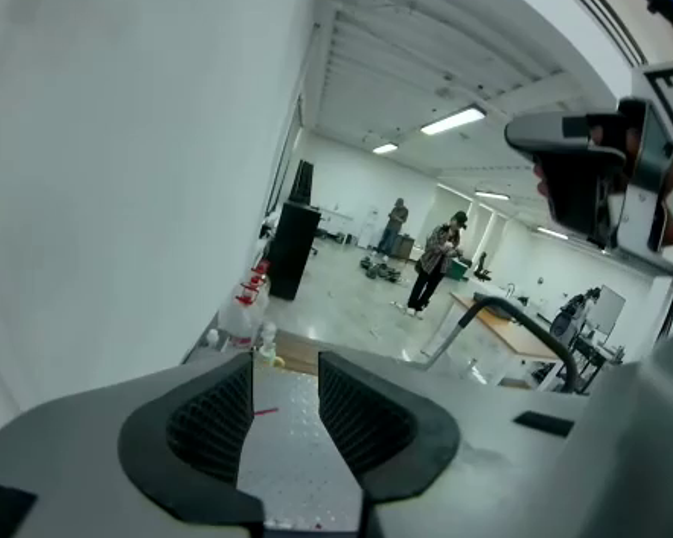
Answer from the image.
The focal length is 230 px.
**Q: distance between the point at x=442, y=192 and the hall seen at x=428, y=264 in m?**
3.18 meters or so.

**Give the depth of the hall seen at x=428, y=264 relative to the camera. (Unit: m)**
Roughly 3.35 meters.

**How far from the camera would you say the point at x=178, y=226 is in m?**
The camera is 0.51 meters from the point at x=178, y=226.

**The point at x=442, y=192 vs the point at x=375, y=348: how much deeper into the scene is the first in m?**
The point at x=442, y=192 sits 3.25 meters further back.

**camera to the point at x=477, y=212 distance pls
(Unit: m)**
It's about 5.72 meters away.

